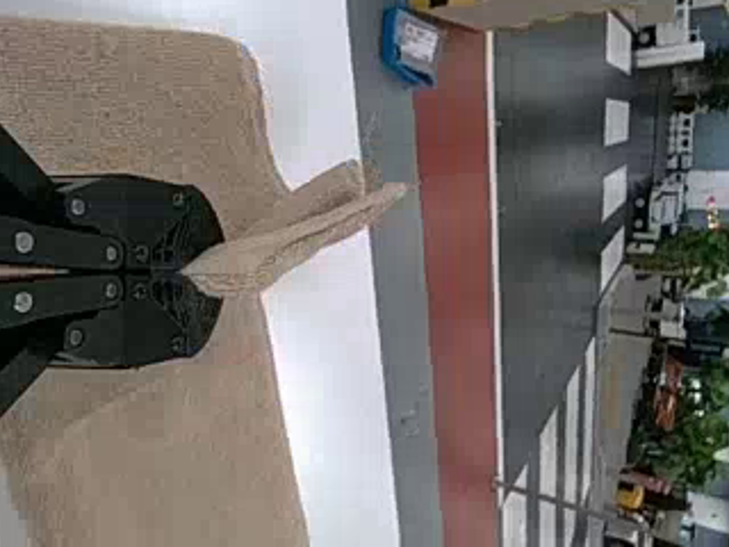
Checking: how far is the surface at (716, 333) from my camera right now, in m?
It's 5.411 meters away.

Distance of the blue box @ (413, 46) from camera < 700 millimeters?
No

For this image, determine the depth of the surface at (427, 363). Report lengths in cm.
It's 254.3 centimeters away.

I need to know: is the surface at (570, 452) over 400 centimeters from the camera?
Yes

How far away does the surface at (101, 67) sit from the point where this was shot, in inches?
Around 10.7 inches.

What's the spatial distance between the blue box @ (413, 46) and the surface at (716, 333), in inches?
I get 215.6 inches.

